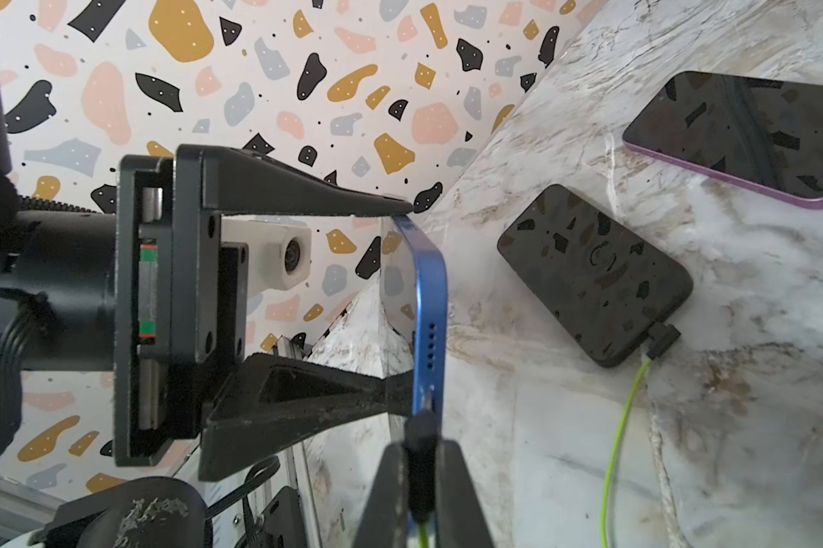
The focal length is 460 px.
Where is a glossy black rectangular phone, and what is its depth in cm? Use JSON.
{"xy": [611, 286], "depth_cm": 28.2}
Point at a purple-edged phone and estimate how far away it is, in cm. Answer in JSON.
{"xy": [787, 139], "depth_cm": 26.1}
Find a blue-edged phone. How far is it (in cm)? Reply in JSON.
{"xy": [420, 315], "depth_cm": 10.8}
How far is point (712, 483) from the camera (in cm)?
19.5
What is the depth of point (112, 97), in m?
0.461
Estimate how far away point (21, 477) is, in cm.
50.5
